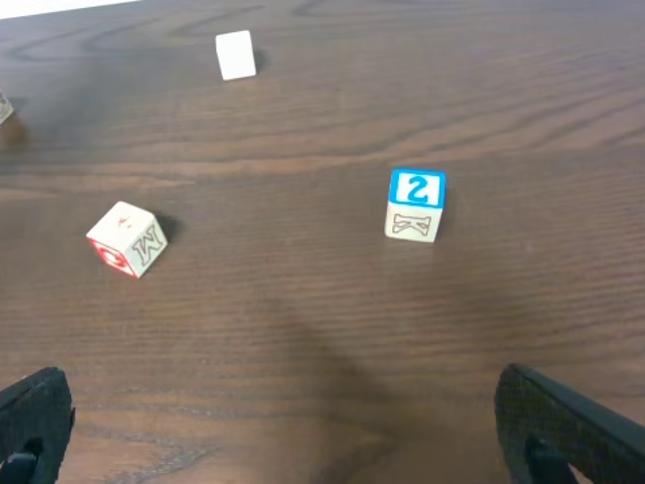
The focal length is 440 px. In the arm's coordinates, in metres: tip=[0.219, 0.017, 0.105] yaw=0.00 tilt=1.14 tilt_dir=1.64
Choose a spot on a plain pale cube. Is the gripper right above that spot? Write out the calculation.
Plain pale cube: pixel (234, 47)
Going straight down, the gripper lands: below the picture
Error right in the picture ≈ -0.052 m
Error up in the picture ≈ 0.344 m
Picture right, in the arm's axes = (cos(yaw), sin(yaw)) = (cos(0.00), sin(0.00)) = (1.000, 0.000)
Picture up, in the arm's axes = (-sin(yaw), cos(yaw)) = (0.000, 1.000)
Move = error right · picture right + error up · picture up = -0.052 · (1.000, 0.000) + 0.344 · (0.000, 1.000) = (-0.052, 0.344) m
Goal = tip + move = (0.219, 0.017) + (-0.052, 0.344) = (0.167, 0.361) m
Length of the move = √((-0.052)² + 0.344²) = 0.348 m
Lined up (within 0.02 m)? 0.348 ≥ 0.02, so no
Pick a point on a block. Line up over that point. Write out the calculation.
Block: pixel (417, 192)
Going straight down, the gripper lands: below the picture
Error right in the picture ≈ 0.067 m
Error up in the picture ≈ 0.145 m
Picture right, in the arm's axes = (cos(yaw), sin(yaw)) = (cos(0.00), sin(0.00)) = (1.000, 0.000)
Picture up, in the arm's axes = (-sin(yaw), cos(yaw)) = (0.000, 1.000)
Move = error right · picture right + error up · picture up = 0.067 · (1.000, 0.000) + 0.145 · (0.000, 1.000) = (0.067, 0.145) m
Goal = tip + move = (0.219, 0.017) + (0.067, 0.145) = (0.286, 0.162) m
Length of the move = √(0.067² + 0.145²) = 0.160 m
Lined up before moving (within 0.02 m)? 0.160 ≥ 0.02, so no
